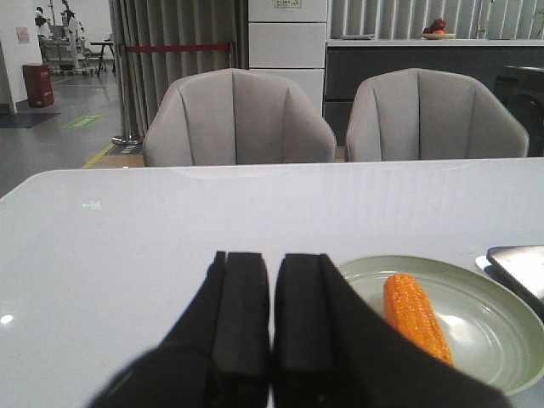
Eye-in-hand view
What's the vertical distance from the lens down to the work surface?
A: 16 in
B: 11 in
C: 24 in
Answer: B
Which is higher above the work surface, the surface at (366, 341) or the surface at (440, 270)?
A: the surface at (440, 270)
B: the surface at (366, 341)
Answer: B
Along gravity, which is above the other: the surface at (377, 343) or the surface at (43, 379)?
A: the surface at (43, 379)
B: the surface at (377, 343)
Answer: B
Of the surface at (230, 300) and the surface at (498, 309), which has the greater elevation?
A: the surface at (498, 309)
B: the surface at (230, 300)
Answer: B
